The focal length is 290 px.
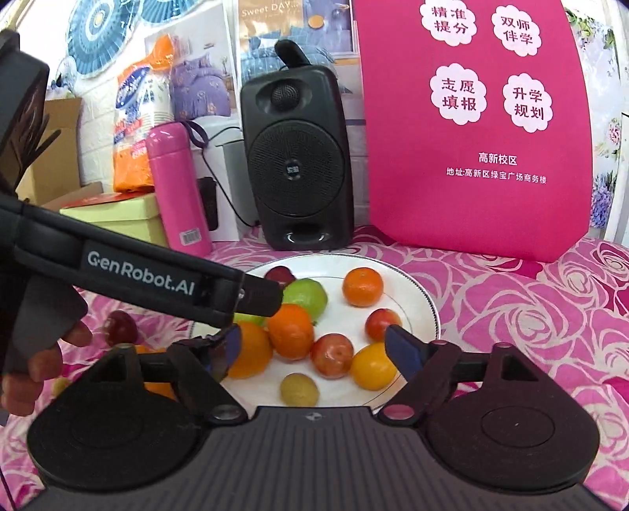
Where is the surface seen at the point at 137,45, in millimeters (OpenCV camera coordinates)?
(-352, -418, 388)

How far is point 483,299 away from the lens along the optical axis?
0.815ft

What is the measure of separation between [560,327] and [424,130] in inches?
9.75

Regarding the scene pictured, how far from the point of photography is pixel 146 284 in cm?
8.6

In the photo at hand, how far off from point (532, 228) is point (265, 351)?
31.8 centimetres

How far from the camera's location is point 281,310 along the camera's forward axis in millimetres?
212

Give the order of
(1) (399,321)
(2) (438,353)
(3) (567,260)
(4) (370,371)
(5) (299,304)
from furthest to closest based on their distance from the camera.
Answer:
(3) (567,260) → (5) (299,304) → (1) (399,321) → (4) (370,371) → (2) (438,353)

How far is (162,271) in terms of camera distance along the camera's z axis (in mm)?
91

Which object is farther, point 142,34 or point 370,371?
point 142,34

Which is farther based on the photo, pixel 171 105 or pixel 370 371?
pixel 171 105

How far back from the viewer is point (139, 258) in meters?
0.084

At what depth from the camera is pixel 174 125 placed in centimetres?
32.6

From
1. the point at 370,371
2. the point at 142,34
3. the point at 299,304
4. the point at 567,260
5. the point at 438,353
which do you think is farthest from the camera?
the point at 142,34

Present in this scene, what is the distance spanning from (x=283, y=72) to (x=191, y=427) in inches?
13.44

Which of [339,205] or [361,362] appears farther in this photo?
[339,205]

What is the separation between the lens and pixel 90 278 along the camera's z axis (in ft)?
0.234

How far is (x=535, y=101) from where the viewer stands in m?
0.229

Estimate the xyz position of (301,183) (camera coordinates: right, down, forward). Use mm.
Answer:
(-15, -83, 332)

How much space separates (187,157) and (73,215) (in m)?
0.287

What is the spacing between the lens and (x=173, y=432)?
0.151 ft

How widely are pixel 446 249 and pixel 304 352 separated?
0.750ft

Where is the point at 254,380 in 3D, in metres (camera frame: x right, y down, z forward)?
(-0.045, 0.093, 0.201)

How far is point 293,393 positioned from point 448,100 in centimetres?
31.6
